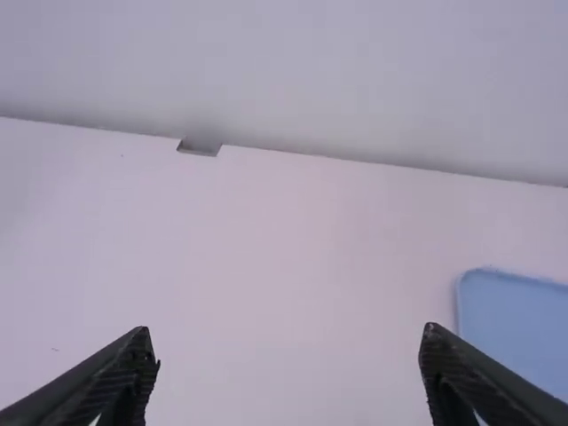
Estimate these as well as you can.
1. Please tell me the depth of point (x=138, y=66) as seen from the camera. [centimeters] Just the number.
49.7
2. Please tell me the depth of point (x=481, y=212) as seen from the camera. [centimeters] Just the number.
46.1
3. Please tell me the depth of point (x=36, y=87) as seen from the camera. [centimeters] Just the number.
55.4
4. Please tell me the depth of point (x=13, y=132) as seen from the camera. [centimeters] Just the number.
55.4
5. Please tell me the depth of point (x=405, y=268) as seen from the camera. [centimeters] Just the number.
40.4
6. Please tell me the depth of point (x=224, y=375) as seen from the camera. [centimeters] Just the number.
32.5
